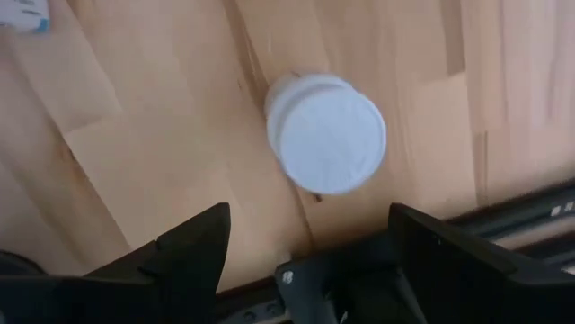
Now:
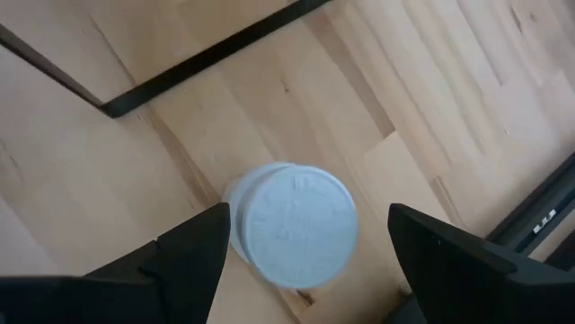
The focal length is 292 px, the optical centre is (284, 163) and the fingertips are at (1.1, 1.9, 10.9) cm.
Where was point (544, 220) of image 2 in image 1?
[569, 205]
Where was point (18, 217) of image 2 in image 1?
[94, 53]
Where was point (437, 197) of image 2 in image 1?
[474, 152]
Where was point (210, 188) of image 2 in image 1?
[261, 75]
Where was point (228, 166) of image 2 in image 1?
[283, 59]
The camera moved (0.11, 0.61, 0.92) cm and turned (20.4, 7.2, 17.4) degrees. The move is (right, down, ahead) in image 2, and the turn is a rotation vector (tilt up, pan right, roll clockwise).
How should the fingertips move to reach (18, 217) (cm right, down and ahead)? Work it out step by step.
Same point in image 1: (94, 53)
Lens distortion: small
With the camera's turn undone = (94, 53) rotated by (-20.4, -7.2, -17.4) degrees = (34, 225)
Disparity in x = 34 − 18 = 16 px
Pixels from centre = 34 − 284 = -250 px
Depth = (focal length × move right − pixels from centre × move ahead) / disparity = (292 × 0.11 − (-250) × 0.92) / 16 = (32.12 − (-230)) / 16 = 262.12 / 16 = 16.4 cm
Right of the camera ≈ -15.1 cm
Down from the camera ≈ 3.0 cm
Offset = (right, down, depth) − fingertips = (-15.1, 3.0, 16.4) − (1.1, 1.9, 10.9) = (-16.2, 1.1, 5.5) cm
Would closing now pinch that exact spot? no
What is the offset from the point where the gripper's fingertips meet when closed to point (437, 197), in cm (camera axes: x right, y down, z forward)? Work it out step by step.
Same point in image 1: (474, 152)
Lens distortion: small
With the camera's turn undone = (474, 152) rotated by (-20.4, -7.2, -17.4) degrees = (432, 205)
Disparity in y = 205 − 197 = 8 px, too small to triangulate
Estimated depth ≈ 22.0 cm
Right of the camera = (x − centre x) × depth / focal length = (437 − 284) × 22.0 / 292 = 11.5 cm
Down from the camera = (y − centre y) × depth / focal length = (197 − 163) × 22.0 / 292 = 2.6 cm
Offset = (right, down, depth) − fingertips = (11.5, 2.6, 22.0) − (1.1, 1.9, 10.9) = (10.4, 0.7, 11.1) cm
Would closing now pinch that exact spot? no
